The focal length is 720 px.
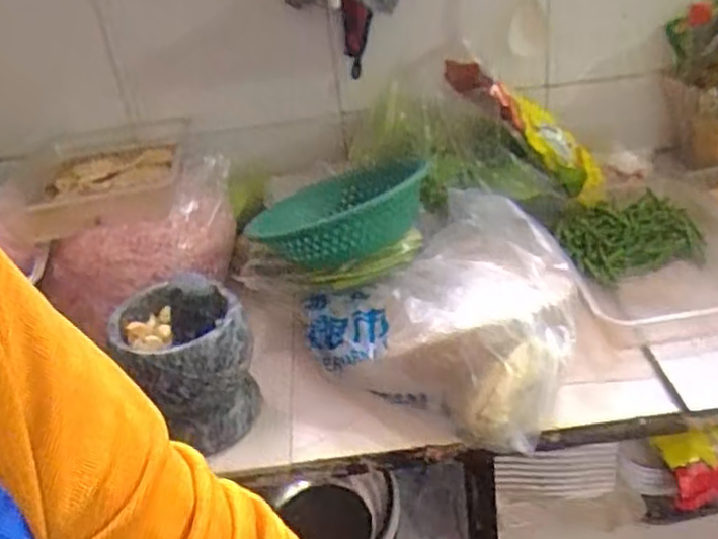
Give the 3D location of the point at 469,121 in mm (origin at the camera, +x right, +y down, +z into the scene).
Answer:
(161, -217, 1055)

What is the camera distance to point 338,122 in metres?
1.214

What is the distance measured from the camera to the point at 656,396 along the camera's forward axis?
0.778 meters

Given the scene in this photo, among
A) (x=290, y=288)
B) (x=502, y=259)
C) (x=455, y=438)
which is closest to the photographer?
(x=455, y=438)

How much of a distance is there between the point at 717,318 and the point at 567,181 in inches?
11.55

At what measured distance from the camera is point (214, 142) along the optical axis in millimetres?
1203

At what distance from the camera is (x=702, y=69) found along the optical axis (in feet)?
3.552

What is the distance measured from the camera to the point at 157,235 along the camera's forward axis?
0.957 meters

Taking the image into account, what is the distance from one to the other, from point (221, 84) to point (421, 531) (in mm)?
781

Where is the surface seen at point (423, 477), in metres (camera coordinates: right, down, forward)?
(0.096, 0.307, 1.065)

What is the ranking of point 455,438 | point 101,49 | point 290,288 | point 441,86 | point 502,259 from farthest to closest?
point 101,49
point 441,86
point 290,288
point 502,259
point 455,438

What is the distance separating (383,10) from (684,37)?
45.0 cm

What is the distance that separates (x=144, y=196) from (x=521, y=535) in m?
0.729

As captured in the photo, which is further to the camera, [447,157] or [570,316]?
[447,157]

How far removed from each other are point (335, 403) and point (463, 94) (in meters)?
0.487

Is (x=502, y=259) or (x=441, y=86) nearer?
(x=502, y=259)

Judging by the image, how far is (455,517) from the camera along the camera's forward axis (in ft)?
3.478

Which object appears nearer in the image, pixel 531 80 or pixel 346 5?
pixel 346 5

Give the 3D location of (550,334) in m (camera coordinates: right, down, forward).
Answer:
(0.195, 0.066, 0.733)

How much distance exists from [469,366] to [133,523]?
0.480m

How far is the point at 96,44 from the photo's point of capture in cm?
116.6

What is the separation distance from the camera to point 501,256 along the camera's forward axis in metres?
0.821

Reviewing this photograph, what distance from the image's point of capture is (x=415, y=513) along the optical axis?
42.88 inches
